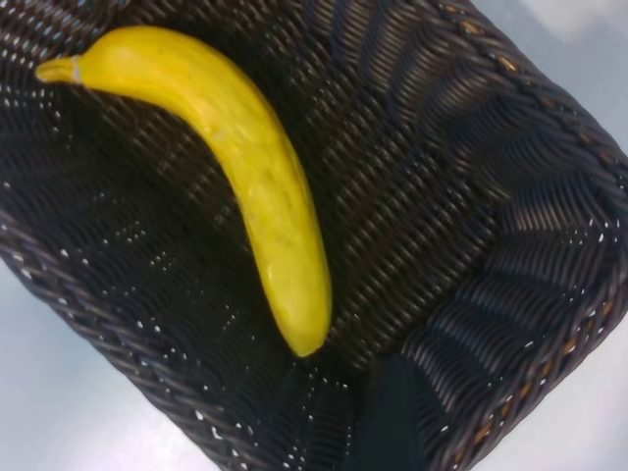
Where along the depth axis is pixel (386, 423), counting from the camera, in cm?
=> 23.3 cm
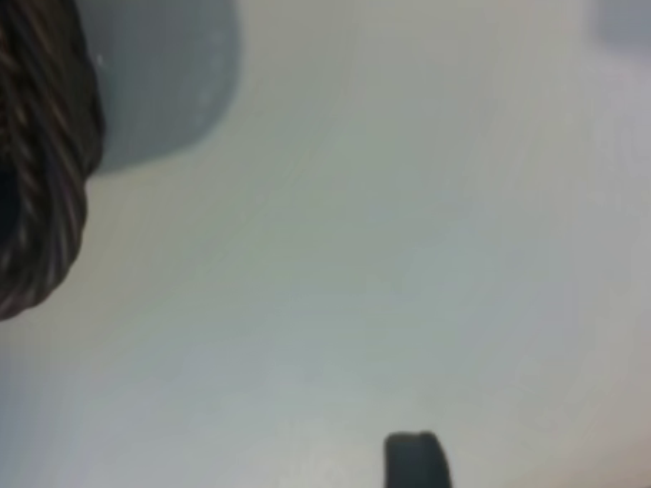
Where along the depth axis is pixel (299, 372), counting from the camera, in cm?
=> 25.0 cm
